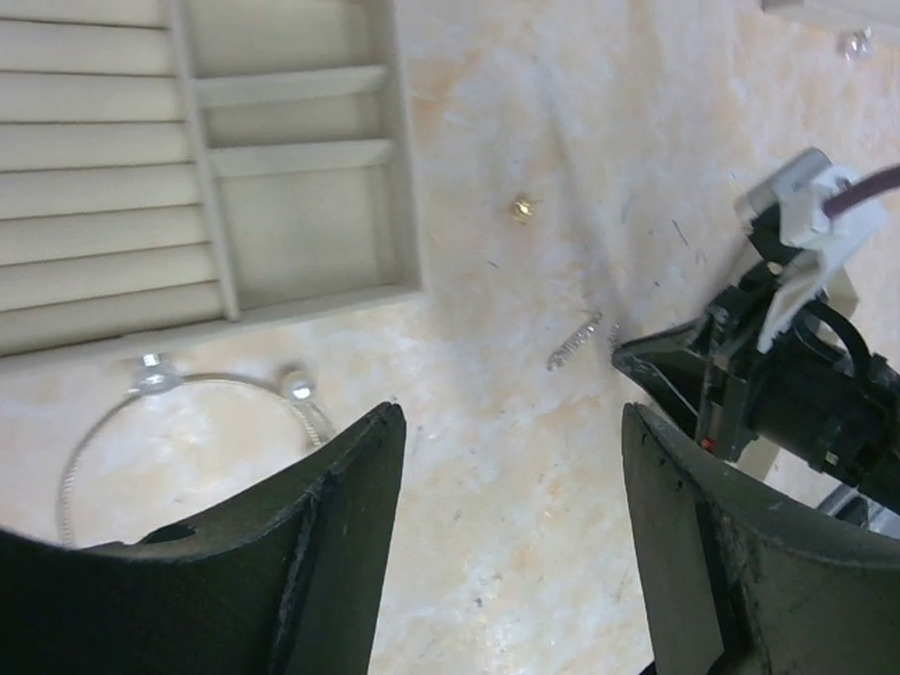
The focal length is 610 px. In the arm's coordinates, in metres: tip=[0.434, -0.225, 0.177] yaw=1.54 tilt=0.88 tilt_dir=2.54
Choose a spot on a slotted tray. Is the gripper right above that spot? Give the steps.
Slotted tray: at (117, 169)
Where the gripper would land: (320, 332)
Offset right in the picture ≈ -0.075 m
Offset up in the picture ≈ 0.067 m
Picture right, in the arm's axes = (cos(yaw), sin(yaw)) = (cos(1.54), sin(1.54)) = (0.031, 1.000)
Picture up, in the arm's axes = (-sin(yaw), cos(yaw)) = (-1.000, 0.031)
Move = offset right · picture right + offset up · picture up = -0.075 · (0.031, 1.000) + 0.067 · (-1.000, 0.031) = (-0.069, -0.073) m
New position = tip + move = (0.434, -0.225) + (-0.069, -0.073) = (0.365, -0.298) m
Length of the move = √((-0.069)² + (-0.073)²) = 0.100 m
Lined up (within 0.02 m)? 0.100 ≥ 0.02, so no
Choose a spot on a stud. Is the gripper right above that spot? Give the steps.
Stud: at (522, 210)
Where the gripper would land: (320, 332)
Offset right in the picture ≈ 0.111 m
Offset up in the picture ≈ 0.058 m
Picture right, in the arm's axes = (cos(yaw), sin(yaw)) = (cos(1.54), sin(1.54)) = (0.031, 1.000)
Picture up, in the arm's axes = (-sin(yaw), cos(yaw)) = (-1.000, 0.031)
Move = offset right · picture right + offset up · picture up = 0.111 · (0.031, 1.000) + 0.058 · (-1.000, 0.031) = (-0.055, 0.113) m
New position = tip + move = (0.434, -0.225) + (-0.055, 0.113) = (0.379, -0.112) m
Length of the move = √((-0.055)² + 0.113²) = 0.126 m
Lined up (within 0.02 m)? 0.126 ≥ 0.02, so no
